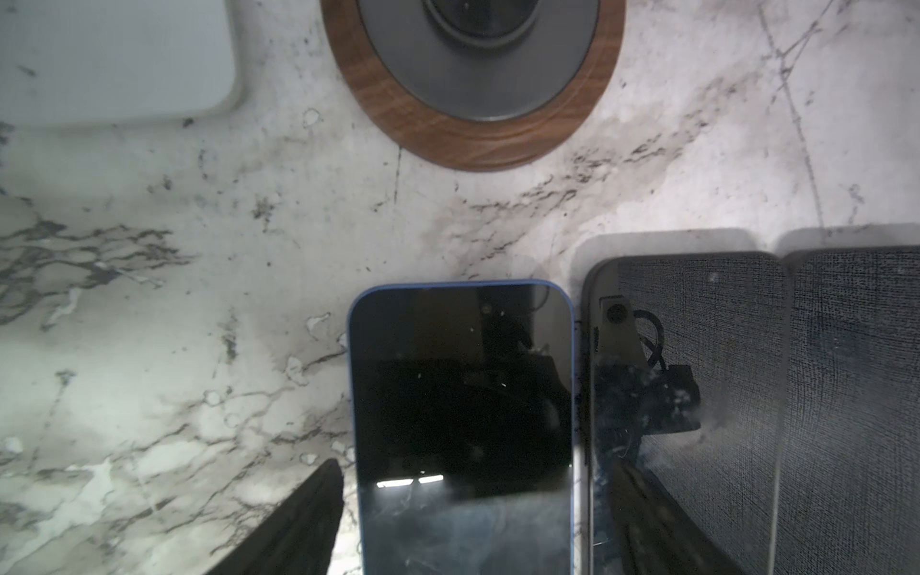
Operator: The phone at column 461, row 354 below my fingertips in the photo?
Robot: no
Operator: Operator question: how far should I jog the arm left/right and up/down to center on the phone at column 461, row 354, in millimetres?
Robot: left: 3 millimeters and up: 26 millimeters
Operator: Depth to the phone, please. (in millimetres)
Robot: about 102 millimeters
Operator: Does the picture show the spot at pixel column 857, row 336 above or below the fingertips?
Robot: above
